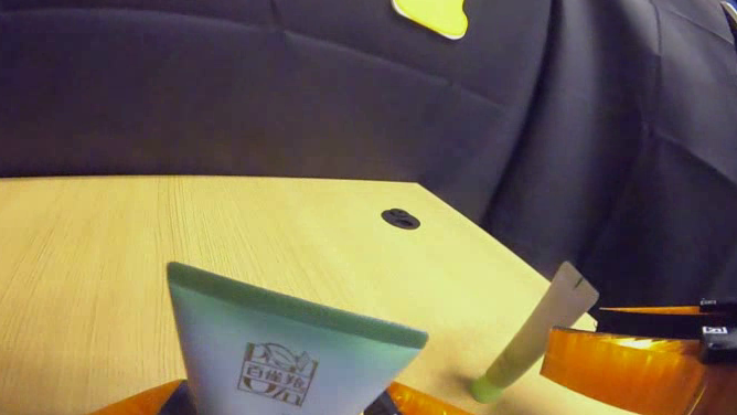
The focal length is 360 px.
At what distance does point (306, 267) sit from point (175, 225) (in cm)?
14.3

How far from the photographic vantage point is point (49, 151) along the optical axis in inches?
11.33

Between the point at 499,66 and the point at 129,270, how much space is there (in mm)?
632

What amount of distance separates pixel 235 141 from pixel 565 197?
61.1 centimetres

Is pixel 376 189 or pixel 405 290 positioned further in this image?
pixel 376 189

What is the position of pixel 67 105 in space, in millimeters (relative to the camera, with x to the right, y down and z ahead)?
(-320, -139, 270)

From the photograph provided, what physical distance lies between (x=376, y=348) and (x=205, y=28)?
0.379m

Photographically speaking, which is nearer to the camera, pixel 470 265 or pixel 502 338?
pixel 502 338

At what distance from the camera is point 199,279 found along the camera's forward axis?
62 mm

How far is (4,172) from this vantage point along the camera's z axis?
0.865 feet

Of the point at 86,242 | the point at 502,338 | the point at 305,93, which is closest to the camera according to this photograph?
the point at 86,242

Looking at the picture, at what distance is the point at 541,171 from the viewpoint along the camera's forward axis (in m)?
0.671

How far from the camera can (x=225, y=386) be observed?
0.069m

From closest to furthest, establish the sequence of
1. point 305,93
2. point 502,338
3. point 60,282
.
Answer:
point 60,282 → point 502,338 → point 305,93

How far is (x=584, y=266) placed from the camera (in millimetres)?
598

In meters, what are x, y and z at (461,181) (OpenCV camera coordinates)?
(0.185, -0.058, 0.676)

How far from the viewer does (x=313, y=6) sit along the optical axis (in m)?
0.343

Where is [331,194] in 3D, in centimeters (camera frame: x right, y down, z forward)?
(-5.2, -2.0, 49.7)

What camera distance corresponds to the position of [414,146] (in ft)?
1.871

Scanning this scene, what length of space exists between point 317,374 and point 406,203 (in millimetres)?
494

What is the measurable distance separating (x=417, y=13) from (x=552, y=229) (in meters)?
0.513

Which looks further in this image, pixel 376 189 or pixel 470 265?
pixel 376 189

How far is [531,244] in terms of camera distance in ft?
2.291
